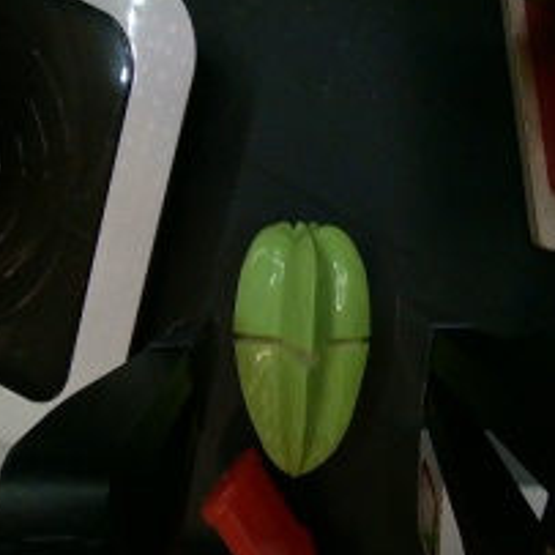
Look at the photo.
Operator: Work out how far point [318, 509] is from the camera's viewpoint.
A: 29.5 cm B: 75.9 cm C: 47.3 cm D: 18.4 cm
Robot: D
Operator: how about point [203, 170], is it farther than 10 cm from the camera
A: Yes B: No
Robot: A
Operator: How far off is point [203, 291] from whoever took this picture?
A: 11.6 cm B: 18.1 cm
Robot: B
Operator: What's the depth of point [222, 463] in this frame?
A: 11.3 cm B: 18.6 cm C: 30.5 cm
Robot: B
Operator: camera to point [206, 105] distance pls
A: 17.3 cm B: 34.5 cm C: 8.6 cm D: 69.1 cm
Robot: A
